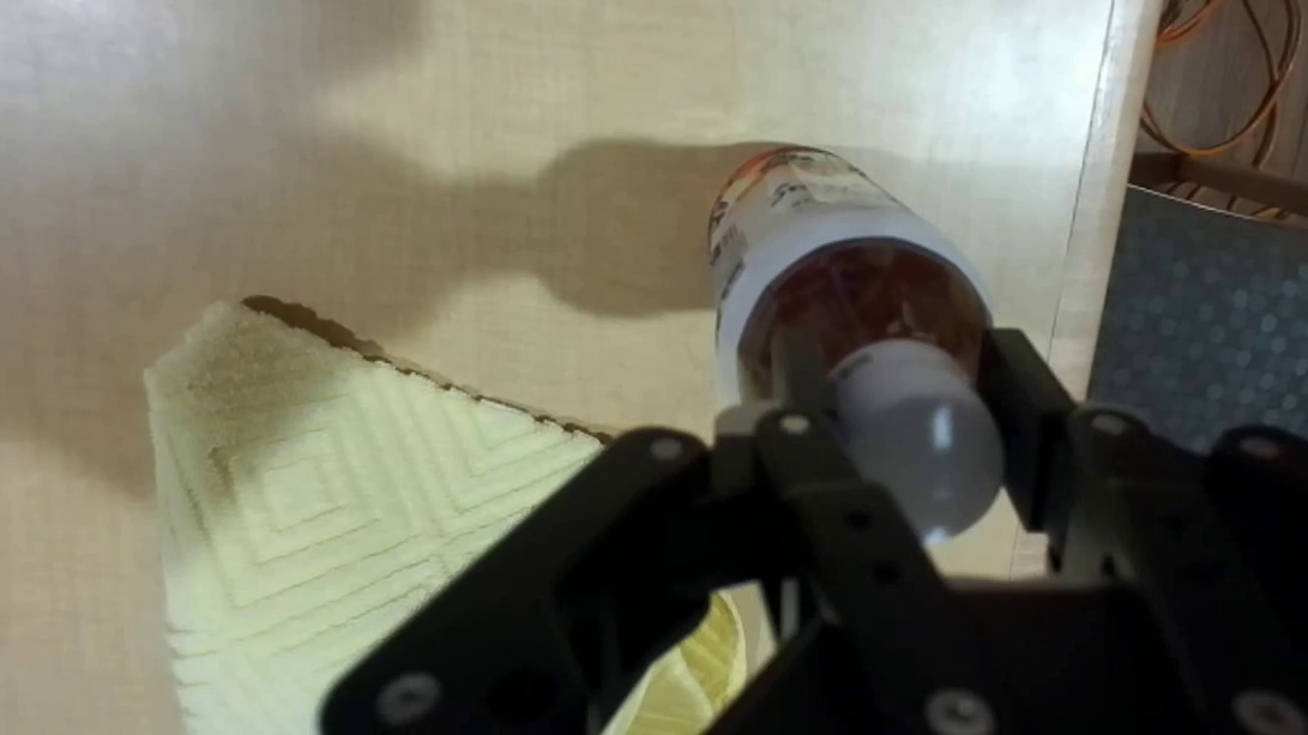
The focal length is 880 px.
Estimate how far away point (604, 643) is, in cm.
10.0
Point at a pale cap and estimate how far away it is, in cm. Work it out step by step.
Pixel: (922, 435)
Endpoints: (862, 347), (977, 521)
Apparent span = sqrt((977 - 862)^2 + (521 - 347)^2) = 209 px
True span ≈ 3.7 cm
Depth = focal length * true span / apparent span = 880 * 3.7 / 209 = 15.6 cm
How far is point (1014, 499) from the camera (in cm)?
14.9
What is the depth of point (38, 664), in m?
0.385
